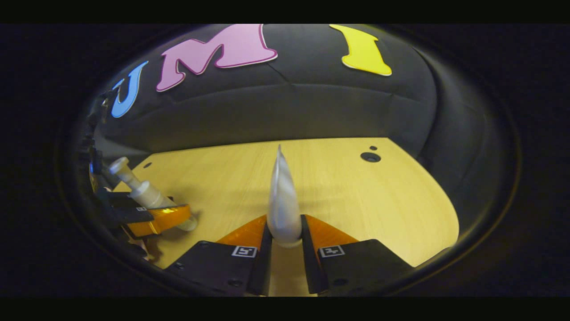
Operator: Find out if the spot at (246, 120) is farther than 0.8 meters from the camera
Robot: No
Operator: Quick one: depth of the spot at (307, 72)? Measure in metres.
Robot: 0.235
Operator: I want to know how far the spot at (287, 236) is from the camera. Measure in metres.
Robot: 0.103
Operator: For this image, determine the depth of the spot at (231, 248). Measure in metres.
Robot: 0.069
Operator: Say how much deeper the spot at (215, 113) sits than the spot at (247, 237). Measure in metres.
Robot: 0.229
